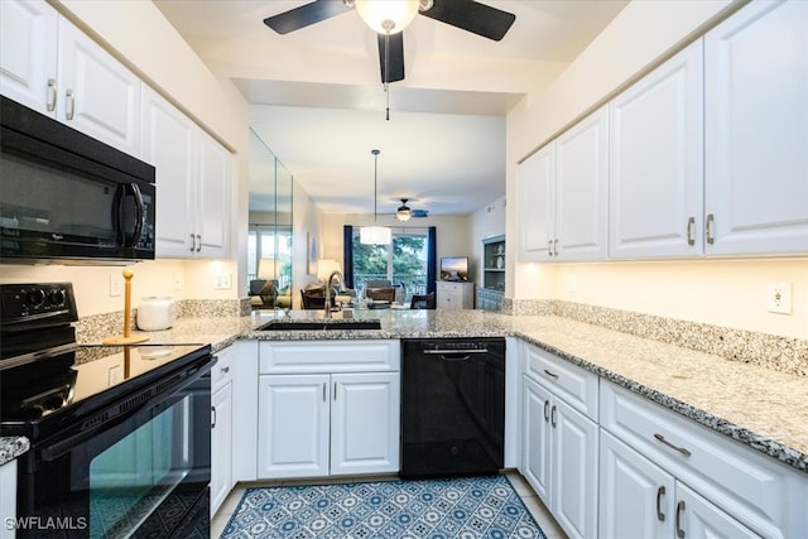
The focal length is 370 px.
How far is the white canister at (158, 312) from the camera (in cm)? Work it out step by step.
Endpoints: (136, 314), (175, 314)
Physical span: about 20.7 cm
Apparent span = 175 - 136 = 39 px
Depth = focal length * physical span / apparent span = 370 * 20.7 / 39 = 196.4 cm
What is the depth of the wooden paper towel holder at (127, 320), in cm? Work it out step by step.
Endpoints: (123, 270), (138, 343)
Physical span: about 33.8 cm
Apparent span = sqrt((138 - 123)^2 + (343 - 270)^2) = 75 px
Depth = focal length * physical span / apparent span = 370 * 33.8 / 75 = 166.7 cm
